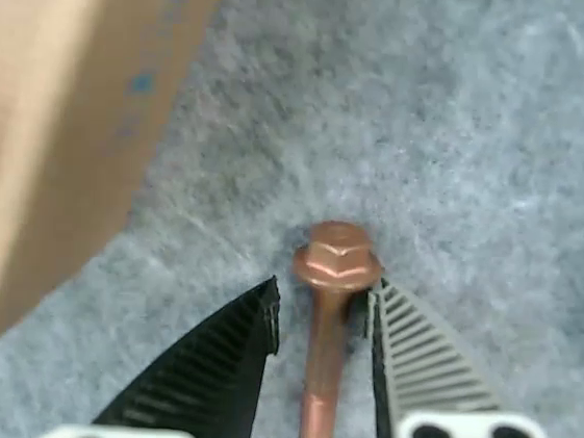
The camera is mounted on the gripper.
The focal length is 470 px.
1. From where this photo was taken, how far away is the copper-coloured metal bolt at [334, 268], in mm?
103 millimeters.
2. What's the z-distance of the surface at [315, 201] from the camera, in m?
0.117 meters.
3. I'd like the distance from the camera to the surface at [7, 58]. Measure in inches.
4.5 inches.
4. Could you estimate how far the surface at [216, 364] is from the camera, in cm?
9.8 centimeters.
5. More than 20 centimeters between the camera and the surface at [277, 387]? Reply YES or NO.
NO.
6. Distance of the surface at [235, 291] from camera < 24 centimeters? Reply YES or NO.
YES.
